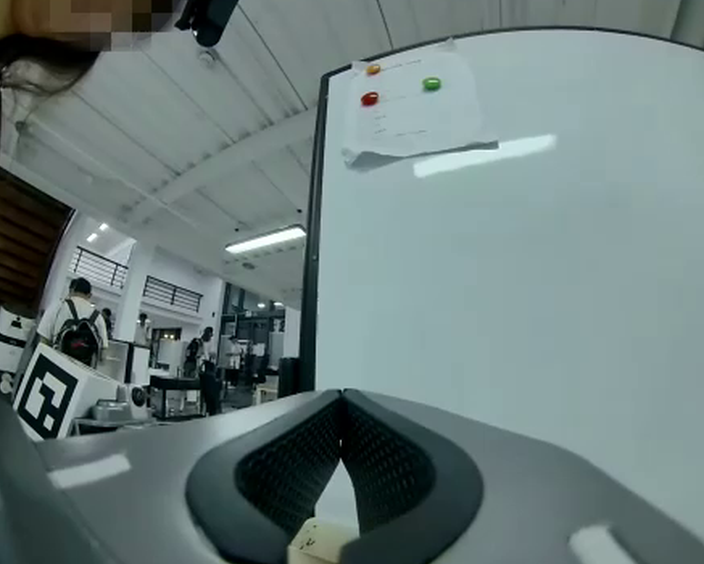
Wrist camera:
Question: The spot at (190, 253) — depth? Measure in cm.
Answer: 311.8cm

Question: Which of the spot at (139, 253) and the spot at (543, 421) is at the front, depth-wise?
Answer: the spot at (543, 421)

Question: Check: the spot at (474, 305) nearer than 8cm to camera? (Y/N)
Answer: N

